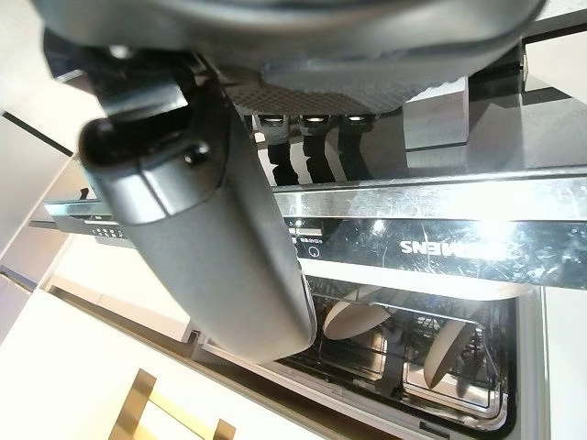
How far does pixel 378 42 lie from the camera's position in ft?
0.16

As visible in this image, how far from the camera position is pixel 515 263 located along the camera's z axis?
0.323 feet

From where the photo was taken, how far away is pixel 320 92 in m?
0.07

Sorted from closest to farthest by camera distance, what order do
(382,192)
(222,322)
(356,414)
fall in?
(222,322) < (382,192) < (356,414)

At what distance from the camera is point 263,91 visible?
0.07 m

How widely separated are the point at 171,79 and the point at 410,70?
47 millimetres

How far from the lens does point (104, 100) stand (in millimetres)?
56

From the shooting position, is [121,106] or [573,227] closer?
[121,106]

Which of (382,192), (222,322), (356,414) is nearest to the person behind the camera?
(222,322)

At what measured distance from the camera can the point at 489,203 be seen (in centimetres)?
9.7

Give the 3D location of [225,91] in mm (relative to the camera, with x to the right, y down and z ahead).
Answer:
(-16, -31, 63)

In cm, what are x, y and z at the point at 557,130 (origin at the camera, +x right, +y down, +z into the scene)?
(12.7, -4.7, 13.3)

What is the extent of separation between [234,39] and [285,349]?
0.10 meters

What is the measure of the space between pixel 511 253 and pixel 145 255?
116 mm

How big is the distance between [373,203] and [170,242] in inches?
3.40

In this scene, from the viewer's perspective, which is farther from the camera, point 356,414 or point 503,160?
point 356,414

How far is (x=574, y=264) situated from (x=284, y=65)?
11.4cm

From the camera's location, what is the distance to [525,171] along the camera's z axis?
0.308 feet

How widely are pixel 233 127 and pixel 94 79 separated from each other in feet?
0.09

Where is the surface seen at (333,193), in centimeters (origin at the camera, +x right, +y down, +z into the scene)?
(1.9, -1.6, 13.0)

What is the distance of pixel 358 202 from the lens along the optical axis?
0.12m

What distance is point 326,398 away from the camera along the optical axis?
0.43 metres

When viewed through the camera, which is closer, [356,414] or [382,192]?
[382,192]
